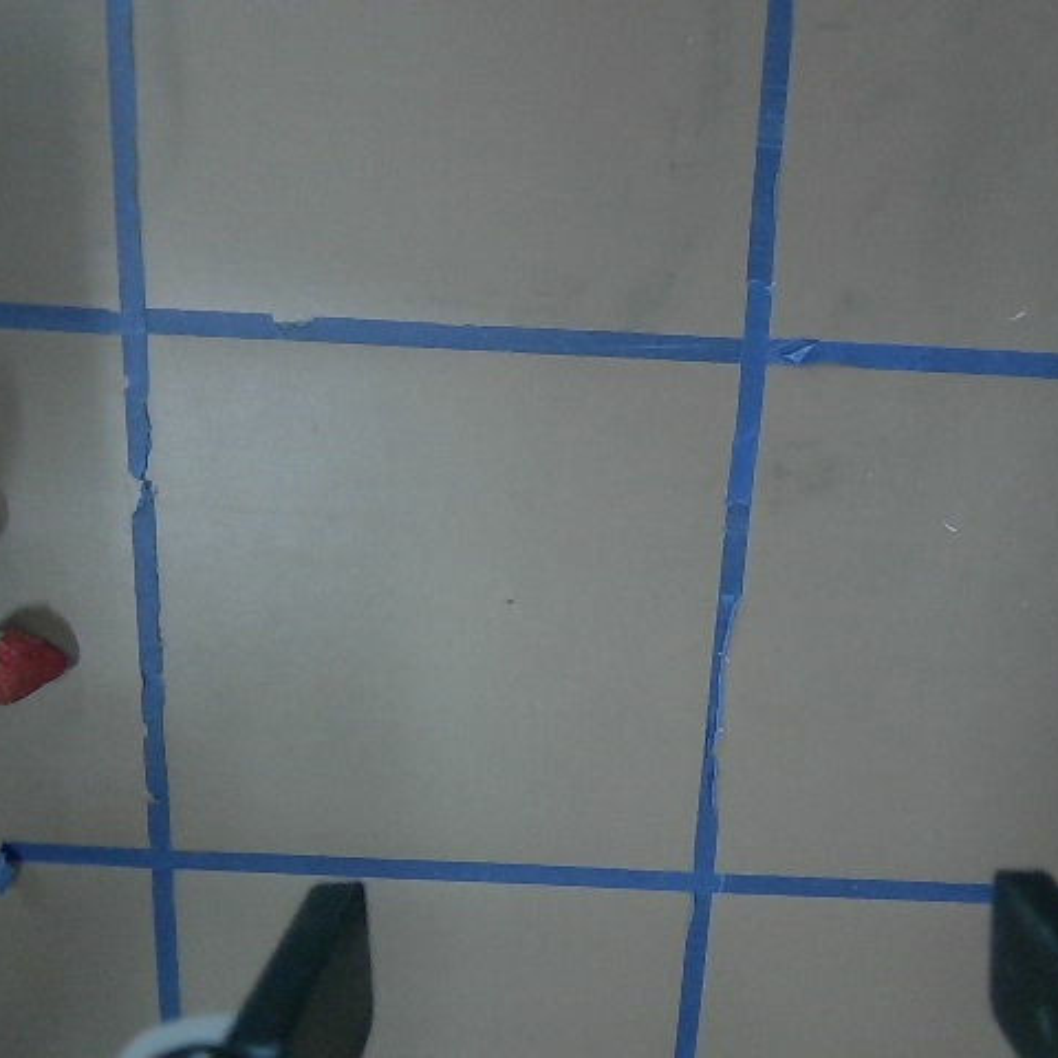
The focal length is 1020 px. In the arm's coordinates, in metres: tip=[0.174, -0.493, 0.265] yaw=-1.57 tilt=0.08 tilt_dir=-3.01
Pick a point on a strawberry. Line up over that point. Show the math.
Strawberry: at (7, 662)
Going straight down, the gripper lands at: (625, 554)
Gap right in the picture: about -0.245 m
Gap up in the picture: about -0.033 m
Picture right, in the arm's axes = (cos(yaw), sin(yaw)) = (cos(-1.57), sin(-1.57)) = (0.001, -1.000)
Picture up, in the arm's axes = (-sin(yaw), cos(yaw)) = (1.000, 0.001)
Move = gap right * picture right + gap up * picture up = -0.245 * (0.001, -1.000) + (-0.033) * (1.000, 0.001) = (-0.033, 0.245) m
Goal = tip + move = (0.174, -0.493) + (-0.033, 0.245) = (0.141, -0.248) m
Distance to move = sqrt((-0.033)^2 + 0.245^2) = 0.247 m
Lined up before the move (within 0.02 m)? 0.247 >= 0.02, so no
